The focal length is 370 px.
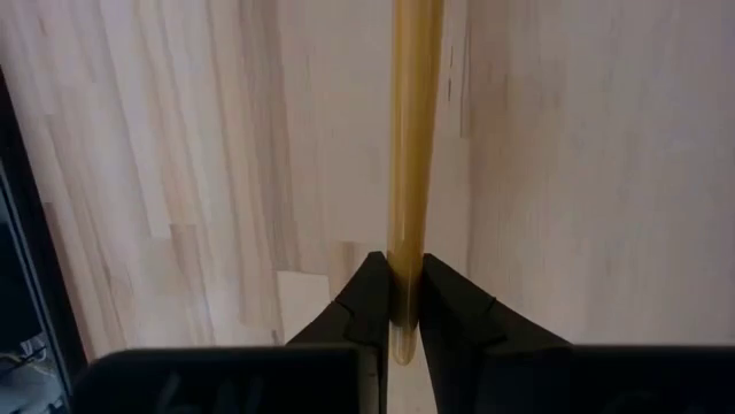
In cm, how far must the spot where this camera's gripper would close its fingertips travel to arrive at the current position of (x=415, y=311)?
1.6

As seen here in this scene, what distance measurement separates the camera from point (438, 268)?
0.306ft

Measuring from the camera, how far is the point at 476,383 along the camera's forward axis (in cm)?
6.1

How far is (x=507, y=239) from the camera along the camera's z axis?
8.28 inches

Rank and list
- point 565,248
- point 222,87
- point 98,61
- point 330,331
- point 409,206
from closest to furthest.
1. point 330,331
2. point 409,206
3. point 565,248
4. point 222,87
5. point 98,61

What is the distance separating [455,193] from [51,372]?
45.6 cm

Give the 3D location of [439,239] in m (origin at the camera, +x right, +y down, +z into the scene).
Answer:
(0.041, 0.017, 0.224)

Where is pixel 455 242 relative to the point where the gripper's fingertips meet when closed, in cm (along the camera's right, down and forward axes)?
(4.0, -0.1, 11.1)

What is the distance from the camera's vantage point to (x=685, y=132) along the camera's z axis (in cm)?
17.0

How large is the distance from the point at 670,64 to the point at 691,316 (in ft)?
0.414

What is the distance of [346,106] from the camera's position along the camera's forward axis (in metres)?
0.221

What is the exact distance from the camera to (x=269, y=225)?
0.865 feet

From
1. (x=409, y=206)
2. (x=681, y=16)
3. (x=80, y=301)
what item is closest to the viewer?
(x=409, y=206)

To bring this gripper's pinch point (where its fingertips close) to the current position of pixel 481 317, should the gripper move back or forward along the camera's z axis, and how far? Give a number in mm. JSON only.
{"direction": "back", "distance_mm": 42}

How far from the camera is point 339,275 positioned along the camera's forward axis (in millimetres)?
255

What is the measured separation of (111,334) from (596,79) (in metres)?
0.449

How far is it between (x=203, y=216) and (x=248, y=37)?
0.134 metres

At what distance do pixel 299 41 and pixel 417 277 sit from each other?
182 mm

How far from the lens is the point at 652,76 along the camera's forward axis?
169 mm

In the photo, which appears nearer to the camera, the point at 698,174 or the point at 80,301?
the point at 698,174

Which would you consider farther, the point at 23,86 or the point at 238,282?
the point at 23,86

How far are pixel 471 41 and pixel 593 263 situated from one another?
134 mm

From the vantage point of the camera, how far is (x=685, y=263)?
0.604 ft

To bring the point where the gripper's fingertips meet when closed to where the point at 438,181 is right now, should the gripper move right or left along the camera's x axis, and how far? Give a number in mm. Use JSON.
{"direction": "right", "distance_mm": 29}

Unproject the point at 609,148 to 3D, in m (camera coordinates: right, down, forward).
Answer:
(0.118, -0.031, 0.182)

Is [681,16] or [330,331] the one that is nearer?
[330,331]

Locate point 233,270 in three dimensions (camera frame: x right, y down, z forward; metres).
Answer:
(-0.106, 0.046, 0.287)
